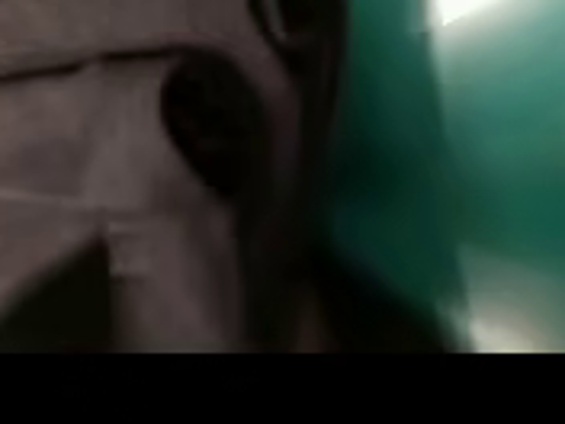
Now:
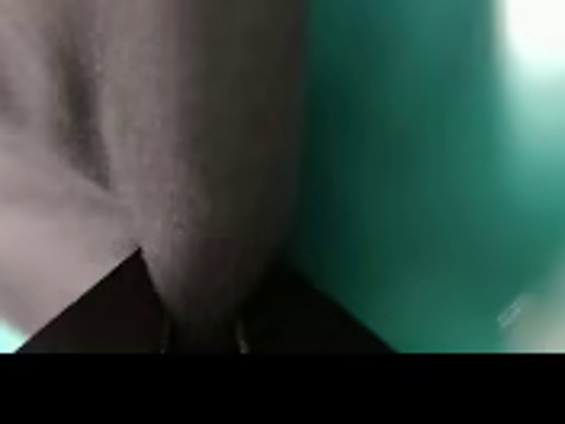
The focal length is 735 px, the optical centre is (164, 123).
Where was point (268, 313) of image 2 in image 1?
on the gripper
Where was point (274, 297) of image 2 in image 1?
on the gripper
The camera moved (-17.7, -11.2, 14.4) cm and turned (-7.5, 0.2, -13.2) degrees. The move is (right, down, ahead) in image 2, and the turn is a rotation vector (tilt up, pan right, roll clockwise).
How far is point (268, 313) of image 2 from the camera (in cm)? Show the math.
In image 1: it moves with the camera, so can't triangulate
Depth by eye ≈ 14.2 cm
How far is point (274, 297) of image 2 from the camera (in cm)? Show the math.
In image 1: it moves with the camera, so can't triangulate
Depth by eye ≈ 14.7 cm
